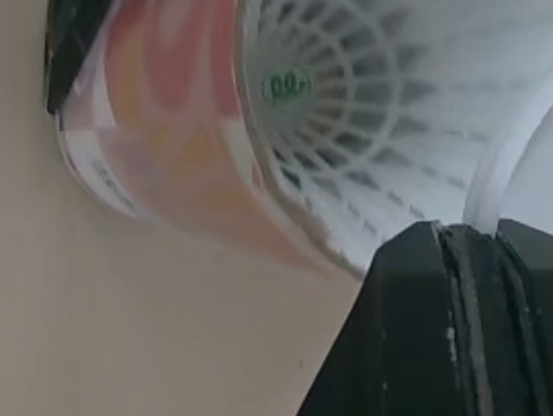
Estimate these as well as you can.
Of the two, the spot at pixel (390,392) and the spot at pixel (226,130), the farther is the spot at pixel (226,130).
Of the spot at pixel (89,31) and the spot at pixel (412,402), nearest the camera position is the spot at pixel (412,402).
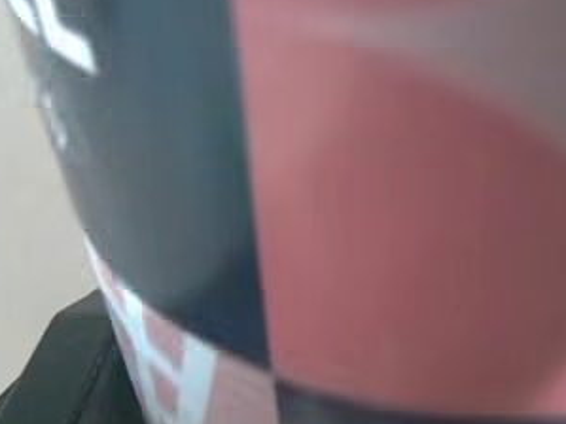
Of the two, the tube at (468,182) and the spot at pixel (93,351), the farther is the spot at pixel (93,351).
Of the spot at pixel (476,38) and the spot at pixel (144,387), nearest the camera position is the spot at pixel (476,38).
